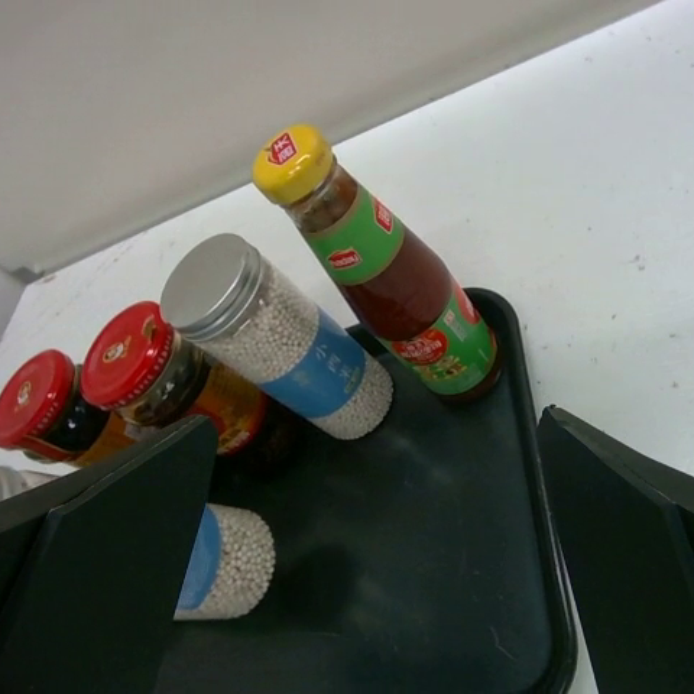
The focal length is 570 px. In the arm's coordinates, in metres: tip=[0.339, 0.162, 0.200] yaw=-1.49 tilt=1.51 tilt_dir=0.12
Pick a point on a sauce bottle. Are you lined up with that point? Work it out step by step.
Sauce bottle: at (393, 281)
Spot straight below the gripper: (566, 577)
Gap right in the image ≈ -0.024 m
Gap up in the image ≈ 0.107 m
Image right, in the arm's axes = (cos(yaw), sin(yaw)) = (cos(-1.49), sin(-1.49)) = (0.081, -0.997)
Image up, in the arm's axes = (-sin(yaw), cos(yaw)) = (0.997, 0.081)
Move = gap right × image right + gap up × image up = -0.024 × (0.081, -0.997) + 0.107 × (0.997, 0.081) = (0.105, 0.033) m
Goal = tip + move = (0.339, 0.162) + (0.105, 0.033) = (0.444, 0.195) m
Distance to move = √(0.105² + 0.033²) = 0.110 m
Lined up (within 0.02 m)? 0.110 ≥ 0.02, so no
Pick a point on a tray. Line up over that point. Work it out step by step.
Tray: at (418, 581)
Spot straight below the gripper: (566, 577)
Gap right in the image ≈ -0.080 m
Gap up in the image ≈ 0.008 m
Image right, in the arm's axes = (cos(yaw), sin(yaw)) = (cos(-1.49), sin(-1.49)) = (0.081, -0.997)
Image up, in the arm's axes = (-sin(yaw), cos(yaw)) = (0.997, 0.081)
Move = gap right × image right + gap up × image up = -0.080 × (0.081, -0.997) + 0.008 × (0.997, 0.081) = (0.001, 0.080) m
Goal = tip + move = (0.339, 0.162) + (0.001, 0.080) = (0.340, 0.242) m
Distance to move = √(0.001² + 0.080²) = 0.080 m
Lined up before the move (within 0.02 m)? 0.080 ≥ 0.02, so no
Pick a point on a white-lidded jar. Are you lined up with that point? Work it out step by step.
White-lidded jar: at (229, 302)
Spot straight below the gripper: (566, 577)
Gap right in the image ≈ -0.097 m
Gap up in the image ≈ 0.104 m
Image right, in the arm's axes = (cos(yaw), sin(yaw)) = (cos(-1.49), sin(-1.49)) = (0.081, -0.997)
Image up, in the arm's axes = (-sin(yaw), cos(yaw)) = (0.997, 0.081)
Move = gap right × image right + gap up × image up = -0.097 × (0.081, -0.997) + 0.104 × (0.997, 0.081) = (0.096, 0.105) m
Goal = tip + move = (0.339, 0.162) + (0.096, 0.105) = (0.435, 0.267) m
Distance to move = √(0.096² + 0.105²) = 0.142 m
Lined up (within 0.02 m)? 0.142 ≥ 0.02, so no
